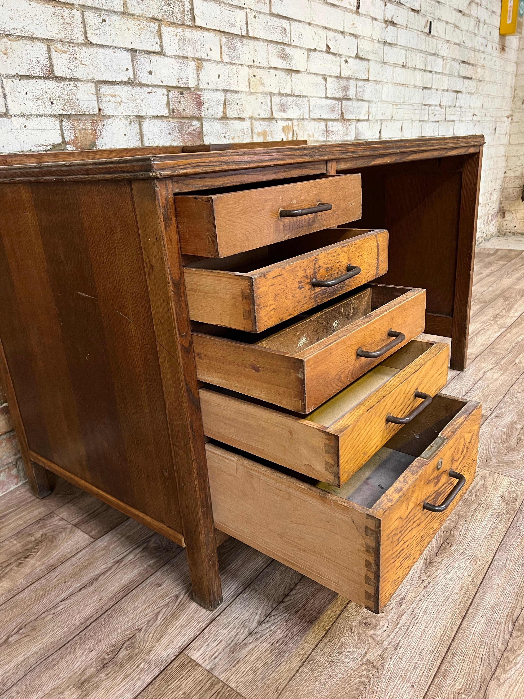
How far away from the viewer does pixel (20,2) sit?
Roughly 1.71 m.
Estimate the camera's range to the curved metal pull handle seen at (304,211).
About 1.26 m.
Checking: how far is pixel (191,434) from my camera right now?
That's 1.25 m.
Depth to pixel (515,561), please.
Around 1.46 m.
